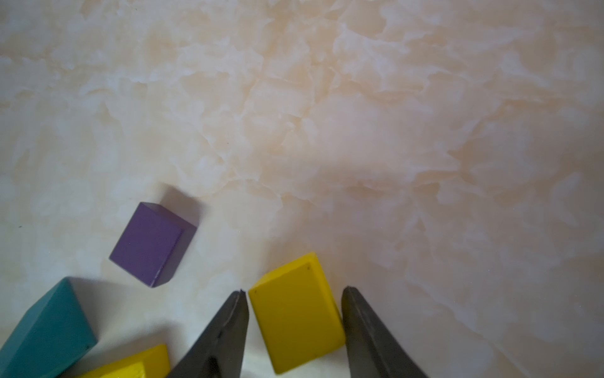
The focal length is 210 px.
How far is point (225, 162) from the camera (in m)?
0.127
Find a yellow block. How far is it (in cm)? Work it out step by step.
Pixel: (294, 306)
Opposite edges: (260, 327), (333, 298)
Size in pixels = √((333 - 260)² + (327 - 298)²) = 79 px
Actual size ≈ 3.0 cm
Distance from the camera = focal length · actual size / size in pixels = 210 · 3.0 / 79 = 8.0 cm
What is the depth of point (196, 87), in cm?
13.8
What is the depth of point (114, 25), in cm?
15.3
